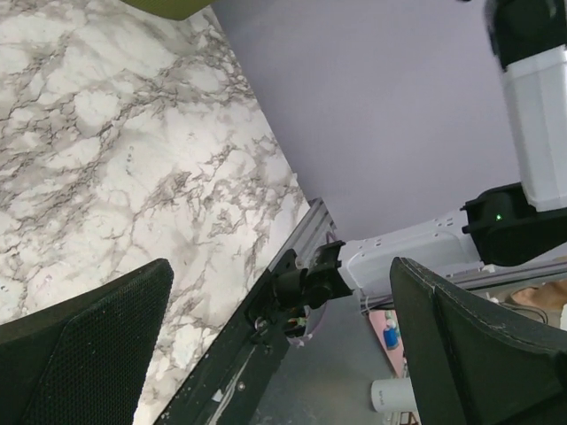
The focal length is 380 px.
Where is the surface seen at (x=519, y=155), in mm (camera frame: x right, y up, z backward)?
(257, 62, -406)

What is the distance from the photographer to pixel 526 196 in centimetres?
42.6

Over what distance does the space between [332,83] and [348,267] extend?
0.401m

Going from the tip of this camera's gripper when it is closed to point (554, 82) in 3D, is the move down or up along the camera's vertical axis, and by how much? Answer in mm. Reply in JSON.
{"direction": "up", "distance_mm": 143}

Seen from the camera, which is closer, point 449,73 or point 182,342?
point 182,342

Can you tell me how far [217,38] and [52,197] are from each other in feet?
1.593

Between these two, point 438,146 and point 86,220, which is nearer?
point 86,220

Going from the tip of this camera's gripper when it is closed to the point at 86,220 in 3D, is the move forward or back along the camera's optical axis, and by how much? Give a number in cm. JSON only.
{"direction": "forward", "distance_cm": 27.7}

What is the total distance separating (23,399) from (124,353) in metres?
0.041

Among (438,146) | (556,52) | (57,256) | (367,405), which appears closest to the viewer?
(556,52)

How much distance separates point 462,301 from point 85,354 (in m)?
0.092

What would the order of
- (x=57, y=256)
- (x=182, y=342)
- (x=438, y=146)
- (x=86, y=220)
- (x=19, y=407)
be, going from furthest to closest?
(x=438, y=146), (x=182, y=342), (x=86, y=220), (x=57, y=256), (x=19, y=407)

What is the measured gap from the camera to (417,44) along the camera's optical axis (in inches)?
27.38

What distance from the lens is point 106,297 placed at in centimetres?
10.2

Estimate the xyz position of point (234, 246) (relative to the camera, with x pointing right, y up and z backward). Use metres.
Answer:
(-0.078, -0.055, -0.621)

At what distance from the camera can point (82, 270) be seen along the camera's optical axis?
0.407 metres

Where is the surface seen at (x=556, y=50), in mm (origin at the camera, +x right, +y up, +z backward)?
(249, 147, -338)

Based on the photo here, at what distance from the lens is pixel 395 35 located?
701 mm

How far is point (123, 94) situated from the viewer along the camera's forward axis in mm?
518

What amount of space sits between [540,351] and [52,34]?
0.551 m

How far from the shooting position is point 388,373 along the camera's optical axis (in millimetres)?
991

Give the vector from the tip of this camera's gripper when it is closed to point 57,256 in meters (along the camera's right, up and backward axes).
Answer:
(-0.224, -0.024, -0.241)

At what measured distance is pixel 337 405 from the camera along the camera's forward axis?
74.4 centimetres

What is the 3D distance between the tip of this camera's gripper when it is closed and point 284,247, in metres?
0.594

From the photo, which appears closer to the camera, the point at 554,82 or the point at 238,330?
the point at 554,82

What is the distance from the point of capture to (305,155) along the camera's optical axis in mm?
876

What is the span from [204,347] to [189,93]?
0.395 metres
